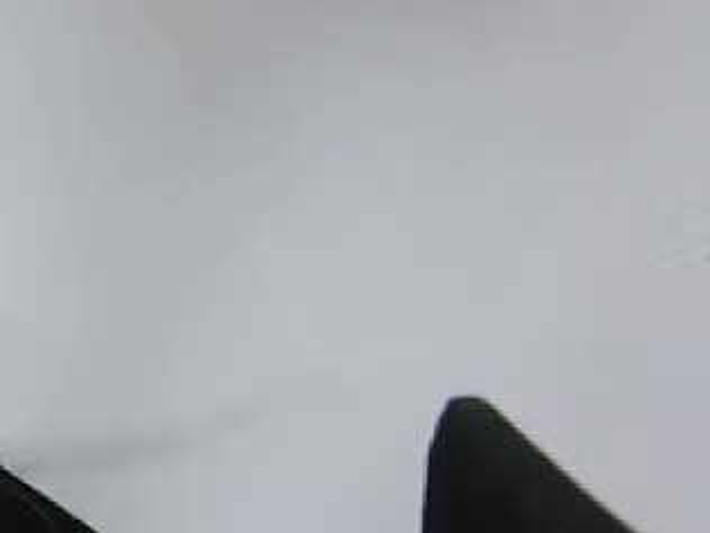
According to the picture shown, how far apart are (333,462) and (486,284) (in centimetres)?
4.8

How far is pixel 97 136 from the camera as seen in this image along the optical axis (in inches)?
9.42

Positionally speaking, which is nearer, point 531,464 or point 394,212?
point 531,464

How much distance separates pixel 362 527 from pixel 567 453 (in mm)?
44

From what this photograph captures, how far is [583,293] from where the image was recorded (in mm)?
214

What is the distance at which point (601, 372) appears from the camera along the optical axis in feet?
0.701

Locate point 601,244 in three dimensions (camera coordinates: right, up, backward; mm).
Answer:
(45, 4, -213)

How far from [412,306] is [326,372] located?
2.2 cm

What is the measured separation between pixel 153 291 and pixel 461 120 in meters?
0.075

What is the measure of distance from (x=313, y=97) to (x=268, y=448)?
0.242 feet

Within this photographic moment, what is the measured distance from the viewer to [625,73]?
8.28 inches

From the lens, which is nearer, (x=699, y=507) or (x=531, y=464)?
(x=531, y=464)

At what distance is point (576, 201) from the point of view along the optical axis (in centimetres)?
21.4

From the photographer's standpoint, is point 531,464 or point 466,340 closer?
point 531,464

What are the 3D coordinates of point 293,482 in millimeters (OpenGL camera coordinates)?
(-13, -45, -231)

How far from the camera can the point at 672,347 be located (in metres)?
0.210

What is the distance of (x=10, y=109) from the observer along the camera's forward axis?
0.804 ft

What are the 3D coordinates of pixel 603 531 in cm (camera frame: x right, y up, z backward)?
(2.0, -2.1, -9.3)

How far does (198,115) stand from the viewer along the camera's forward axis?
0.233 meters

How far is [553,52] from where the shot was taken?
21.4 centimetres

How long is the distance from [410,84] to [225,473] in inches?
3.54
